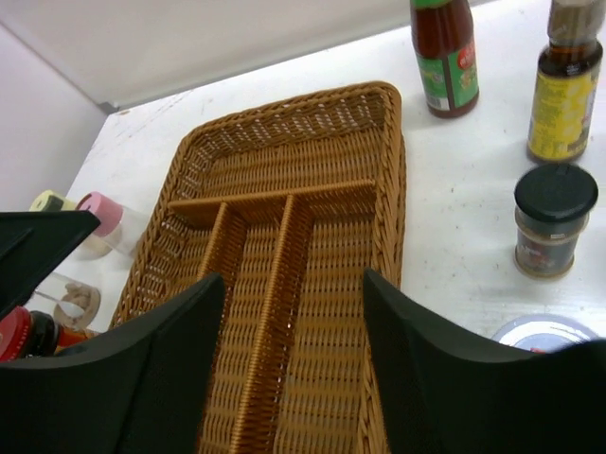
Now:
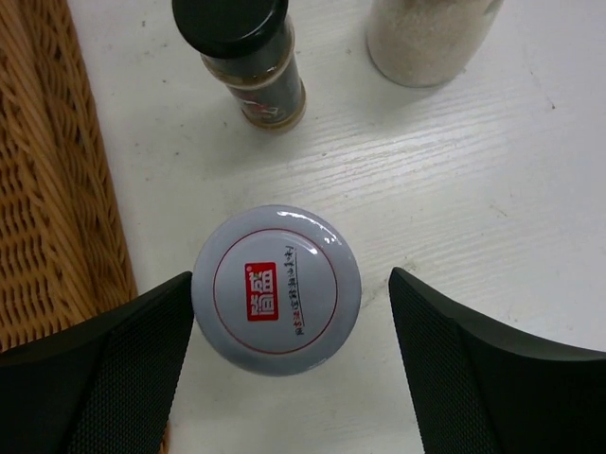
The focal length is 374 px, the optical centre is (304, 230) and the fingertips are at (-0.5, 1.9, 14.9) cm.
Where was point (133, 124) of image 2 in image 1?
[426, 249]
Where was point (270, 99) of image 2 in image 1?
[551, 254]
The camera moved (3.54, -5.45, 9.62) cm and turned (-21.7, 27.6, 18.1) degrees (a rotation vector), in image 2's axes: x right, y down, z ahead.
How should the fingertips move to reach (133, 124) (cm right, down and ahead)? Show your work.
Same point in image 1: (426, 249)
Lens distortion: small
With the camera's turn undone = (426, 249) rotated by (21.7, -27.6, -18.1) degrees = (220, 93)
Disparity in x = 220 - 133 = 87 px
Pixels from centre = 220 - 304 = -84 px
Depth = (focal length * move right - pixels from centre * move ahead) / disparity = (374 * 3.54 - (-84) * 9.62) / 87 = (1323.96 - (-808.08)) / 87 = 2132.04 / 87 = 24.5 cm
Right of the camera ≈ -11.4 cm
Down from the camera ≈ -7.0 cm
Offset = (right, down, depth) - fingertips = (-11.4, -7.0, 24.5) - (-0.5, 1.9, 14.9) = (-10.9, -8.9, 9.6) cm
Between the fingers? no
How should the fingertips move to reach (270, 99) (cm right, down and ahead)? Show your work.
Same point in image 1: (551, 254)
Lens distortion: too large to triangulate
Estimated depth ≈ 17.9 cm
Right of the camera = (x - centre x) * depth / focal length = (270 - 304) * 17.9 / 374 = -1.6 cm
Down from the camera = (y - centre y) * depth / focal length = (99 - 230) * 17.9 / 374 = -6.3 cm
Offset = (right, down, depth) - fingertips = (-1.6, -6.3, 17.9) - (-0.5, 1.9, 14.9) = (-1.1, -8.2, 3.0) cm
Between the fingers? no
